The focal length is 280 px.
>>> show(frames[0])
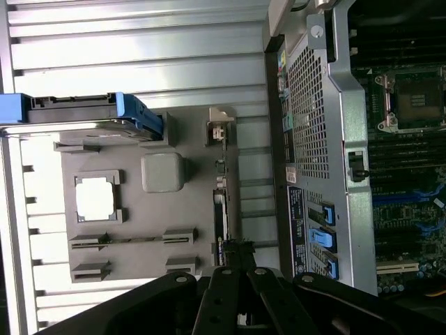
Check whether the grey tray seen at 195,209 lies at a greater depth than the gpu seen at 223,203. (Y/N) Y
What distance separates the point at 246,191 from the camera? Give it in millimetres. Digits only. 349
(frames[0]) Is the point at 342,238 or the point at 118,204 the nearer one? point at 342,238
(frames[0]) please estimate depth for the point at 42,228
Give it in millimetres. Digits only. 348
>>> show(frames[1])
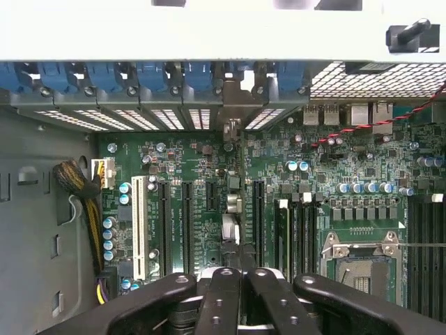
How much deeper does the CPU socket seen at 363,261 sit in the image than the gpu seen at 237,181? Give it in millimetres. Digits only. 59
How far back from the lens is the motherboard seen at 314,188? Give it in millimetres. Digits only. 245
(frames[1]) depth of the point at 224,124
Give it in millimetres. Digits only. 193
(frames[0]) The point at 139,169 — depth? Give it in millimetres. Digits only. 339
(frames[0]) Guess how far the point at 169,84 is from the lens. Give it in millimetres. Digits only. 344
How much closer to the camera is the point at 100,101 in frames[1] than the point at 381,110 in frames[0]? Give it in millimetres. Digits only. 198
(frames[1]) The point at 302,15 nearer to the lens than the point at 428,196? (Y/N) Y
